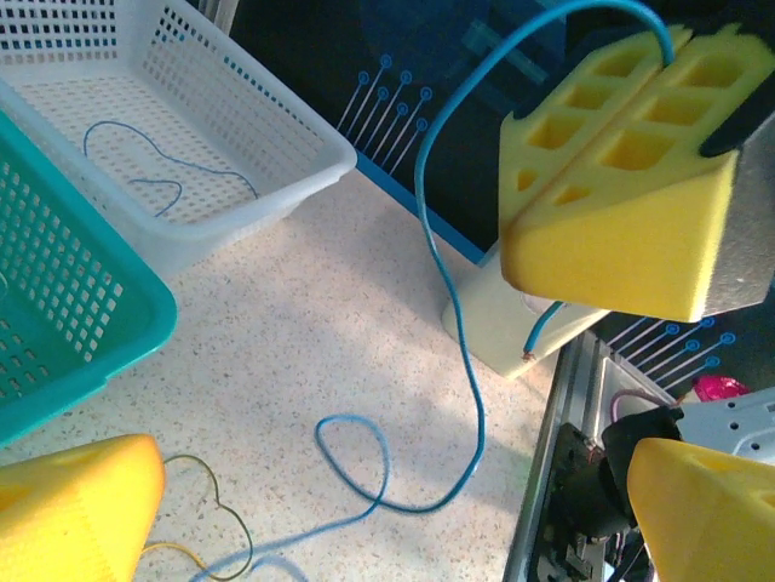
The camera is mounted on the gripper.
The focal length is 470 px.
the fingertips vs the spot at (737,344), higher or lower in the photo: lower
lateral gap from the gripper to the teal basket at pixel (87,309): 205 mm to the left
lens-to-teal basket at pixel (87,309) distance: 311 mm
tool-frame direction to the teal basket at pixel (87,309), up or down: down
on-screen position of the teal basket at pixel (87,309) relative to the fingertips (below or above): above
